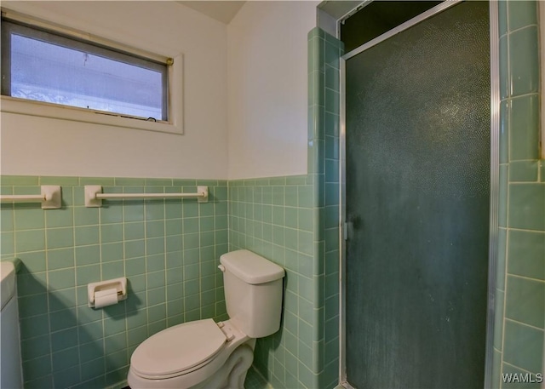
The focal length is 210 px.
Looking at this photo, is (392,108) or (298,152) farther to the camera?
(298,152)

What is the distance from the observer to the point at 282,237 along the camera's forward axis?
46.4 inches

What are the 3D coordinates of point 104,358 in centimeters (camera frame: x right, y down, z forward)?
(-99, 97, 124)

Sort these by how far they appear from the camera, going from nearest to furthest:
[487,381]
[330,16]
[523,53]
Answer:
[523,53]
[487,381]
[330,16]

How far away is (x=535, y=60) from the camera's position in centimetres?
48

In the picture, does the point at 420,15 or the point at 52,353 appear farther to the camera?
the point at 52,353

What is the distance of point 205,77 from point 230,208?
3.27ft

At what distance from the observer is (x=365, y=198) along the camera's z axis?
3.30 ft

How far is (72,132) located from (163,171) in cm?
48

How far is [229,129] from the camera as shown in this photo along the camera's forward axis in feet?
5.40

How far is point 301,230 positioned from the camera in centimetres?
106

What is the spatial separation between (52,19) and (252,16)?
43.0 inches

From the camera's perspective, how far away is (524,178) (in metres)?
0.49

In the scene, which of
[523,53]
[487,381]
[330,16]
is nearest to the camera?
[523,53]

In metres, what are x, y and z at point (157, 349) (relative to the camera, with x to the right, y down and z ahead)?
(-0.58, 0.78, 1.06)

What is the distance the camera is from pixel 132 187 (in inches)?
51.1

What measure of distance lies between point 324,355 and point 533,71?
125cm

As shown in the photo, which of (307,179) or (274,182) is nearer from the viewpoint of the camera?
(307,179)

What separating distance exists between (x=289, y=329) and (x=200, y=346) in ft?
1.55

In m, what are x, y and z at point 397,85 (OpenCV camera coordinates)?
(0.53, -0.46, 0.89)

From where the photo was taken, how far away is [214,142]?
1.60 m

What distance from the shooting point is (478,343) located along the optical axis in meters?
0.72

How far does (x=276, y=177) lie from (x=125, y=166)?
92 cm
